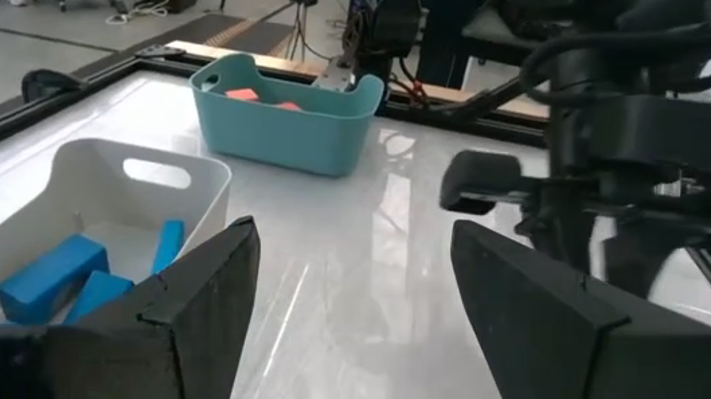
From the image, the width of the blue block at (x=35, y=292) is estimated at 3.4 centimetres.
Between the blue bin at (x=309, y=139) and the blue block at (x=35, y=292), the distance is 27.4 centimetres.
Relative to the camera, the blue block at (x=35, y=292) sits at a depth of 27.5 centimetres.
